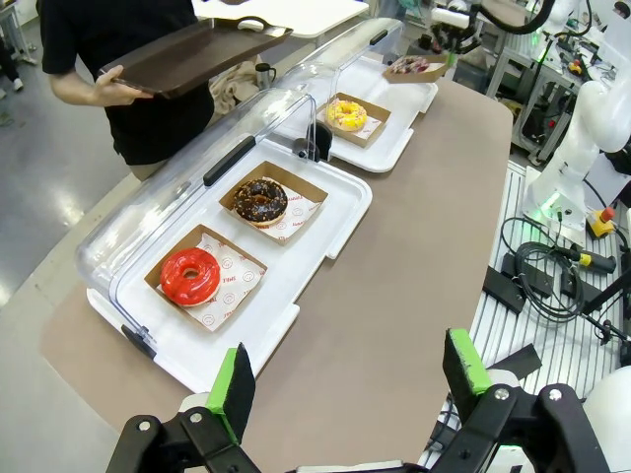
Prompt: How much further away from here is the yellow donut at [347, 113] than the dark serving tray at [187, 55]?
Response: 0.180 meters

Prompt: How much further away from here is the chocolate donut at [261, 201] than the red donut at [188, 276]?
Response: 0.091 meters

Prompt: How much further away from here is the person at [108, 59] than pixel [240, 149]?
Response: 0.205 meters

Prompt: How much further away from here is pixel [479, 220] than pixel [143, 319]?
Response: 0.184 meters

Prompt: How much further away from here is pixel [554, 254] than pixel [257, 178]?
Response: 0.152 meters

